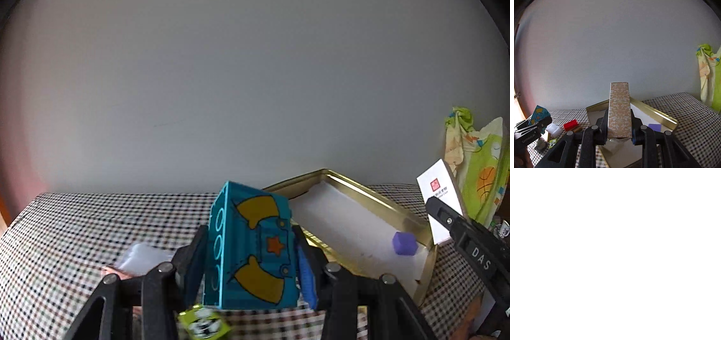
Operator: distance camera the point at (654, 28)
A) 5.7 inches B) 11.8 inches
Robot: B
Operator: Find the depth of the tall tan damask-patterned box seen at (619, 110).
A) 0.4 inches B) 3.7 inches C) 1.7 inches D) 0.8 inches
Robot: B
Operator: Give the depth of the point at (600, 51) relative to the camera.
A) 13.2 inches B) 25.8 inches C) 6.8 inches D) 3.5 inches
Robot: A
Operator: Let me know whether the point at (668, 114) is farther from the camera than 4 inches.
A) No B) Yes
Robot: B
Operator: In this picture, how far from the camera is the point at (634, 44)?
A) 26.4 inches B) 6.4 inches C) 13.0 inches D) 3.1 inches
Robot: C
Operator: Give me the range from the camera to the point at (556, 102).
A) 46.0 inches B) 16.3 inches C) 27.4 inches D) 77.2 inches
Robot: B
